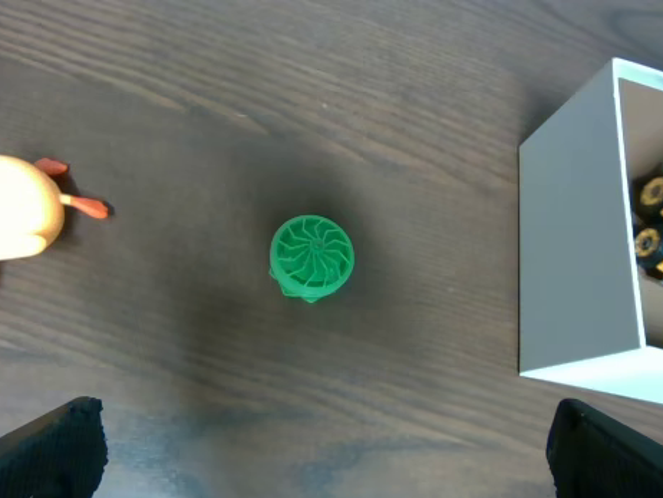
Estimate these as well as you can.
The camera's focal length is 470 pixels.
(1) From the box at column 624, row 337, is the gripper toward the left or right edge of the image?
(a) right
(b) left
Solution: b
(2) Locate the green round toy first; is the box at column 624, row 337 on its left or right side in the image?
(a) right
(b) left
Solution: a
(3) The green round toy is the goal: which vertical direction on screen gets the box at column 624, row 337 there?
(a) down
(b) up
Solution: b
